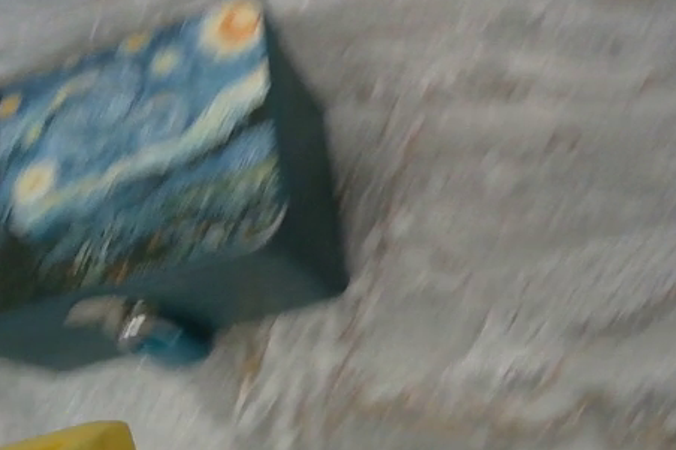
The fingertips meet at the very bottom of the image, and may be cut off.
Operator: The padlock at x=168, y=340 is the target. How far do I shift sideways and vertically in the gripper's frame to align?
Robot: Left 10.5 cm; down 8.3 cm.
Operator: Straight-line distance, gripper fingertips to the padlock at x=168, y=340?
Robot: 19.3 cm.
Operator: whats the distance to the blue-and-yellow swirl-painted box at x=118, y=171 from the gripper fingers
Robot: 19.6 cm.
